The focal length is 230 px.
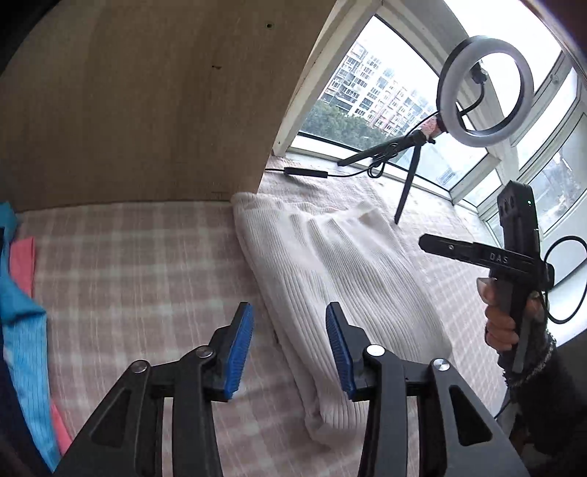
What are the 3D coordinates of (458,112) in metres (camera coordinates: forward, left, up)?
(0.228, -0.262, 0.209)

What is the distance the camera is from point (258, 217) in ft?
0.809

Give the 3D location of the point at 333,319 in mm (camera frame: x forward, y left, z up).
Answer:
(99, -20, -34)

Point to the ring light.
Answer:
[486, 92]

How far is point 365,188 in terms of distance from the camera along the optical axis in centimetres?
46.4

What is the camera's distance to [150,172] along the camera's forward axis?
0.621 feet

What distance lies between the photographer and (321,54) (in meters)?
0.240

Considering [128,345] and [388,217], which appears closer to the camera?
[128,345]

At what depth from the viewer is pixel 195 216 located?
24.5 centimetres

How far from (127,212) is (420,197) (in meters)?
0.730

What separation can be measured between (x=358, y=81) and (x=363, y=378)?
1.512 feet

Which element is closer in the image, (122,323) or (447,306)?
(122,323)

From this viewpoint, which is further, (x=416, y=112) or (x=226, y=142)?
(x=416, y=112)

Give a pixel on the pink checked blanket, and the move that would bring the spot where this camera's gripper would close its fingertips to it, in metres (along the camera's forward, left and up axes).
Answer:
[139,257], offset (0.062, 0.152, 0.024)

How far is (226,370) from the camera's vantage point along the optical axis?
6.7cm

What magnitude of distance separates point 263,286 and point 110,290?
0.157 metres

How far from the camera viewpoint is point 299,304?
0.193m

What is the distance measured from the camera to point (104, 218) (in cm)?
18.9

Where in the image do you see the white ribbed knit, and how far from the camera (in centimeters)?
[330, 279], 23.2 centimeters

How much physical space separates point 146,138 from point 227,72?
0.312 ft
